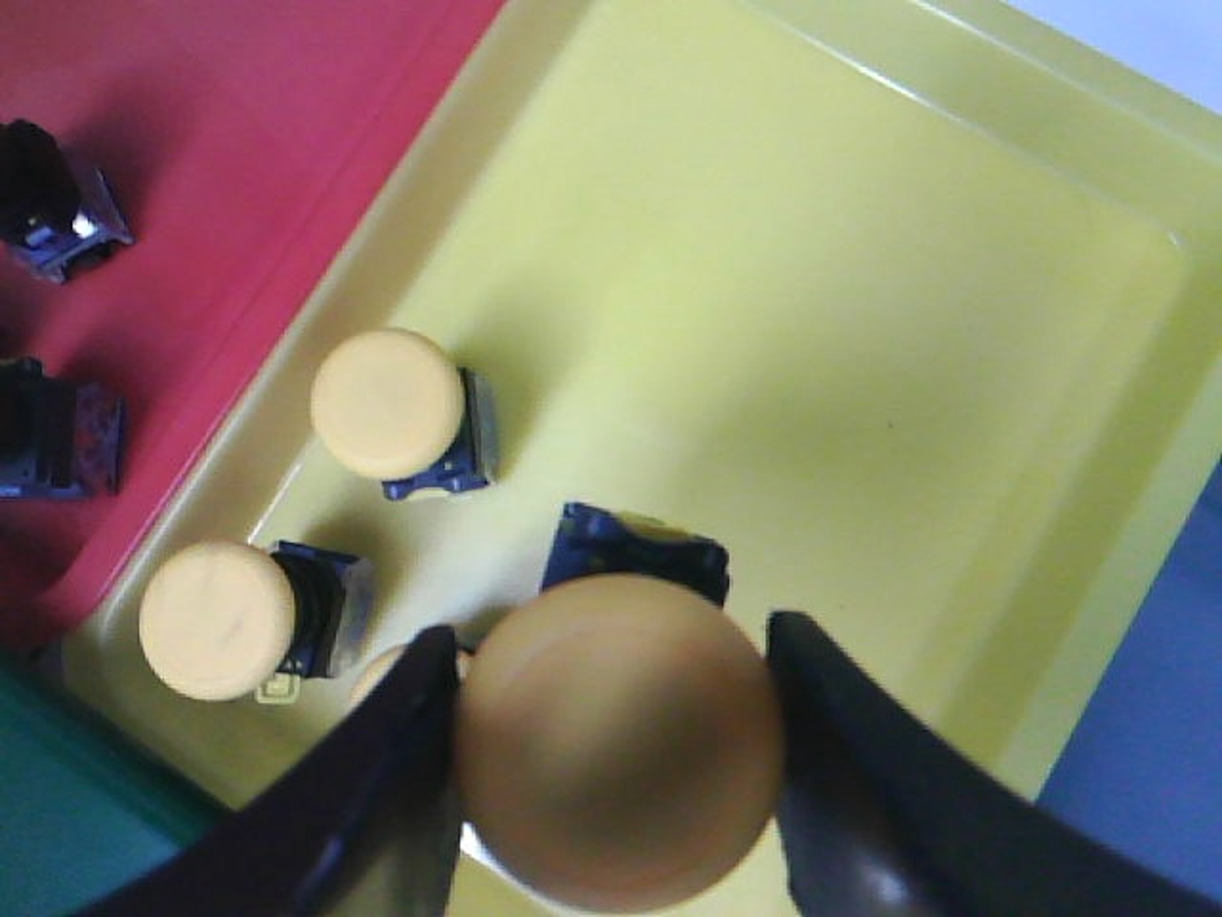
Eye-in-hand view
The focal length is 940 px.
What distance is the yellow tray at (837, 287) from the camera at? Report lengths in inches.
12.2 in.
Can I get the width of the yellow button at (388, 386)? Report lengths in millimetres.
37 mm.
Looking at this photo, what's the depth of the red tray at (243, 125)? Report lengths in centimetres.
33.1 cm.
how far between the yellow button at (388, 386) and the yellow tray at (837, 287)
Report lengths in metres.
0.155 m.
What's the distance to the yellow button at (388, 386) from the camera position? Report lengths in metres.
0.238 m.
